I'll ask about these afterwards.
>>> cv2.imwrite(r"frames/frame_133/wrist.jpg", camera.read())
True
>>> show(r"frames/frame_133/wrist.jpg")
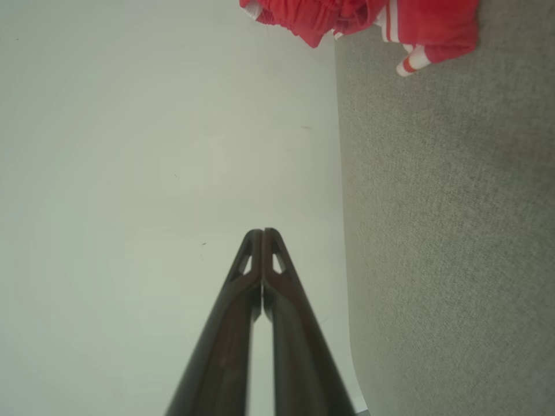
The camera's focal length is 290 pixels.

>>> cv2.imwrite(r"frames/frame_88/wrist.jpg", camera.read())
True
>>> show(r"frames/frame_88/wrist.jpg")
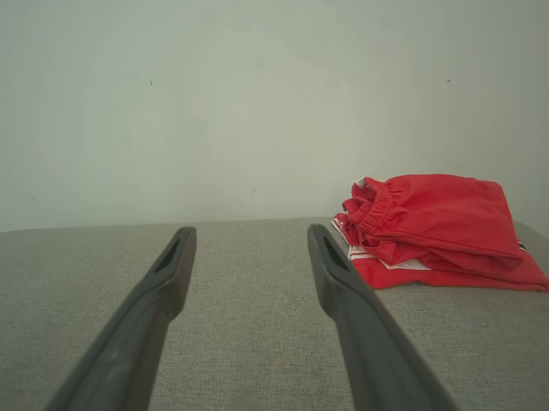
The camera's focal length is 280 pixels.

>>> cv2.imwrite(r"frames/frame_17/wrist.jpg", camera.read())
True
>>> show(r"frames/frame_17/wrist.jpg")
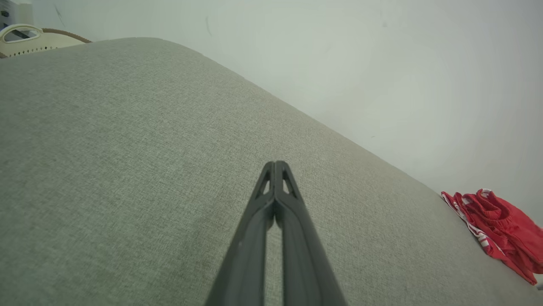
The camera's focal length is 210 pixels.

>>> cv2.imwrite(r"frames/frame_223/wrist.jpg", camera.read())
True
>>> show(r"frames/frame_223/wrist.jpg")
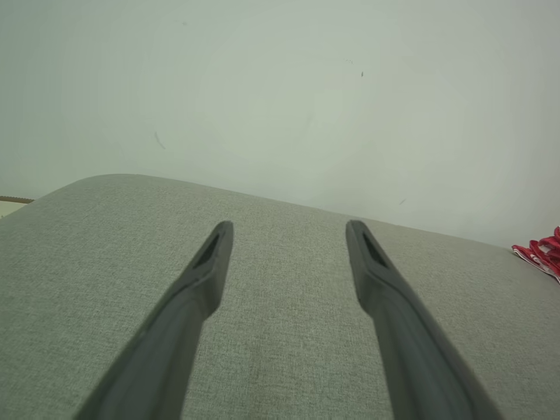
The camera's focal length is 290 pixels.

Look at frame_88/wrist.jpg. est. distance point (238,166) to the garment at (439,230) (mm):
389
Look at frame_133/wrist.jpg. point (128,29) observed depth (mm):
335
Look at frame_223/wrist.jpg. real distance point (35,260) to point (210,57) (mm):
435
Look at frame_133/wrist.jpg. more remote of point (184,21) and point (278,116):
point (278,116)
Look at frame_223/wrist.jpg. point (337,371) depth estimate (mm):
210
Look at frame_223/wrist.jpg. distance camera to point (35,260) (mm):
252
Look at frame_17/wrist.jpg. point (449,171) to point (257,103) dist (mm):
659
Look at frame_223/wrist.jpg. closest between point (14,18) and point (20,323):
point (20,323)
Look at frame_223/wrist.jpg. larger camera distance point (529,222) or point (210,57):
point (529,222)
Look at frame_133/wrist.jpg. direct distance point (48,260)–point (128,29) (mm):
411
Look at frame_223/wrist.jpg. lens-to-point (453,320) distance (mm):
276
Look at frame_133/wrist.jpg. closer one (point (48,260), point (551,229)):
point (551,229)
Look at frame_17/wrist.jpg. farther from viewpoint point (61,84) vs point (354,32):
point (354,32)
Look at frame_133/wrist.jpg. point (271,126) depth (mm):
430
